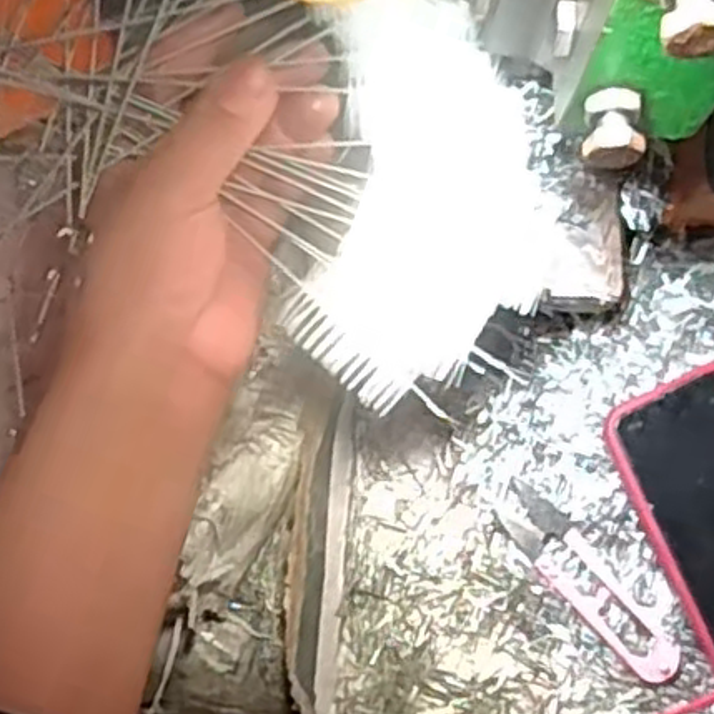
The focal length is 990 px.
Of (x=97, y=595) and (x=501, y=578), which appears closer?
(x=97, y=595)

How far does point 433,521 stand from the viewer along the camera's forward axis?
41.9 centimetres

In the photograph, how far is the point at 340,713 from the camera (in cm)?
40.2

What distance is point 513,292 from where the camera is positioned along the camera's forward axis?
13.00 inches

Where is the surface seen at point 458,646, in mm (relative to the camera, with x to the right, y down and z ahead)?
(42, 120, 408)

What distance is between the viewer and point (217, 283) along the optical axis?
32.3 cm

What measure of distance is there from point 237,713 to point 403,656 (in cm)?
7.3

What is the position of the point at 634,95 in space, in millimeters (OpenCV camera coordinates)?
(71, -67, 257)

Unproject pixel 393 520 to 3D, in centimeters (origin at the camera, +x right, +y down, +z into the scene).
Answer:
(1.6, 6.9, 42.0)

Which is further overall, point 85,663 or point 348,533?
point 348,533

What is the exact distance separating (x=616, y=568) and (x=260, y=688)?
0.157 metres

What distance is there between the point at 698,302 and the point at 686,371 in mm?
30

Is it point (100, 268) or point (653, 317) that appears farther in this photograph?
point (653, 317)

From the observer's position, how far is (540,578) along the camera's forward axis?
411 mm

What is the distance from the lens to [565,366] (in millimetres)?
422

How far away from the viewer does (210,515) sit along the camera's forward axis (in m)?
0.386

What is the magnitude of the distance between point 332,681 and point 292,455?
0.310 ft

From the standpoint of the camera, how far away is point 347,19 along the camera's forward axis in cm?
34.5

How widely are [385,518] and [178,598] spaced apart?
0.093 metres

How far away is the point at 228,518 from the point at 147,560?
83 millimetres

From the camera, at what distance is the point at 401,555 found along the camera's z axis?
417 mm
